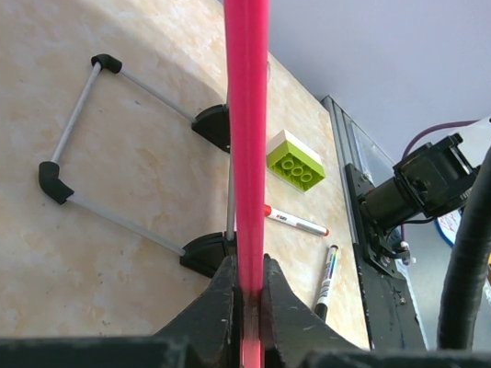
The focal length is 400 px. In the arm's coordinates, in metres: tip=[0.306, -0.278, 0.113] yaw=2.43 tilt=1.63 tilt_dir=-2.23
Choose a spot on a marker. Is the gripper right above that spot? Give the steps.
Marker: at (279, 216)
Where the gripper would land: (121, 359)
Gap right in the image ≈ 0.124 m
Gap up in the image ≈ 0.184 m
Image right, in the arm's axes = (cos(yaw), sin(yaw)) = (cos(2.43), sin(2.43)) = (-0.757, 0.653)
Image up, in the arm's axes = (-sin(yaw), cos(yaw)) = (-0.653, -0.757)
Move = gap right · image right + gap up · image up = 0.124 · (-0.757, 0.653) + 0.184 · (-0.653, -0.757) = (-0.214, -0.058) m
New position = tip + move = (0.306, -0.278) + (-0.214, -0.058) = (0.092, -0.336) m
Length of the move = √((-0.214)² + (-0.058)²) = 0.222 m
Lined up (within 0.02 m)? 0.222 ≥ 0.02, so no
